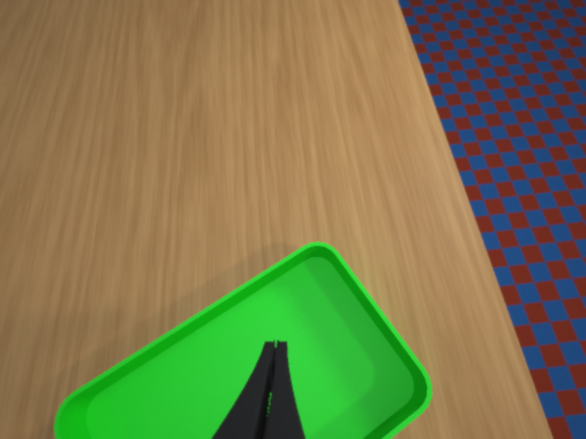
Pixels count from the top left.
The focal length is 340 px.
- which one closer to camera, the tray at 224,345 or the spot at 99,207?
- The tray at 224,345
- Please report the distance between the lens and the spot at 420,221.
- Around 285 millimeters
- Let me check the distance from the tray at 224,345 to the spot at 584,165.
- Around 1303 millimeters
- If I'm looking through this camera, how far away is the spot at 26,72?
- Around 373 millimeters
- camera to the spot at 95,97 distance pls
- Around 354 millimeters
